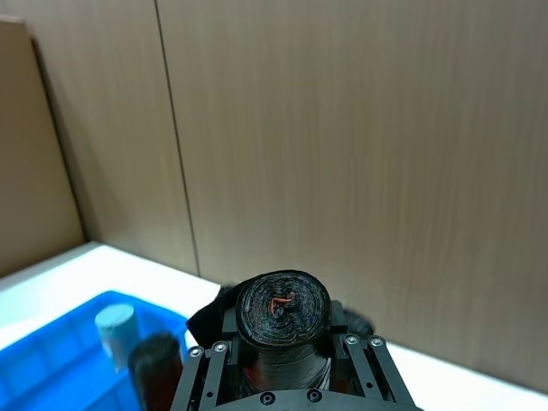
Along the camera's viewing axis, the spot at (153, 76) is 605 millimeters out.
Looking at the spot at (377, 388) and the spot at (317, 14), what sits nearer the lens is the spot at (377, 388).
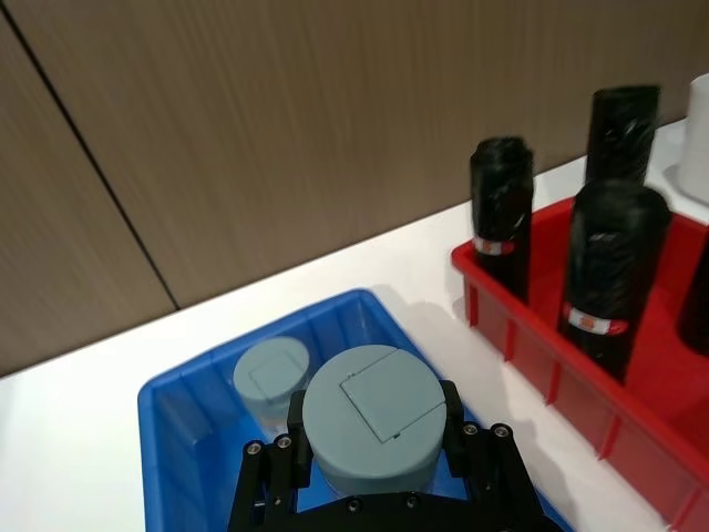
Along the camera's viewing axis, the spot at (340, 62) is 415 millimeters out.
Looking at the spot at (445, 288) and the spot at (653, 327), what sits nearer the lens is the spot at (653, 327).
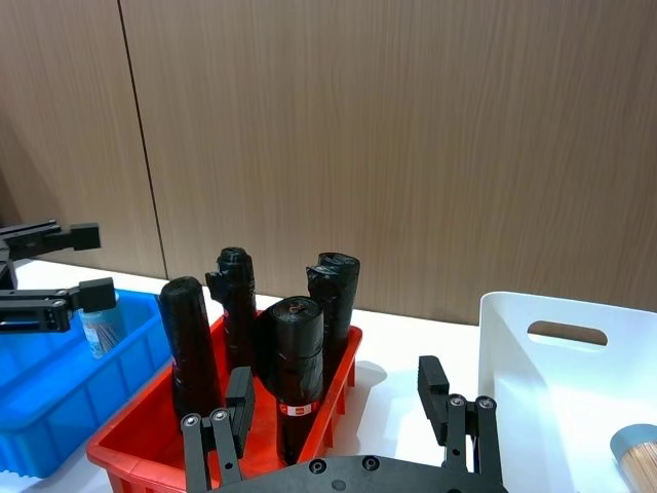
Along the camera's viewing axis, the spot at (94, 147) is 712 millimeters out.
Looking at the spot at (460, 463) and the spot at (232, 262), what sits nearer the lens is the spot at (460, 463).
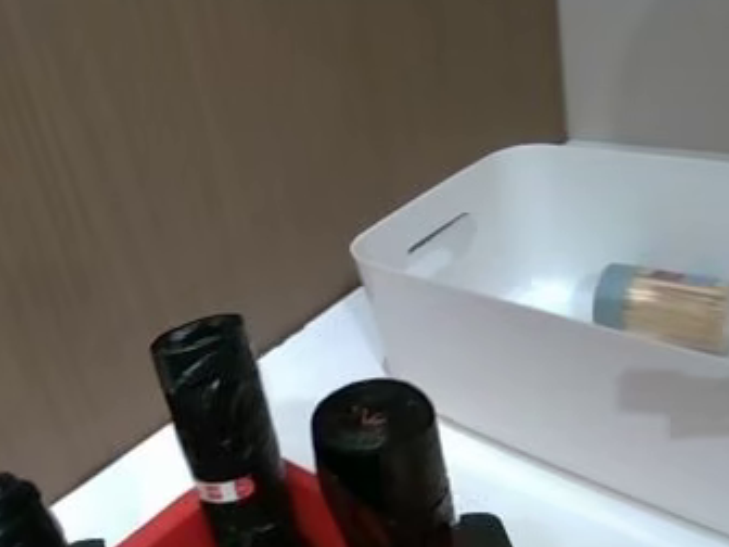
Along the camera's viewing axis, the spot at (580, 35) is 906 millimeters out.
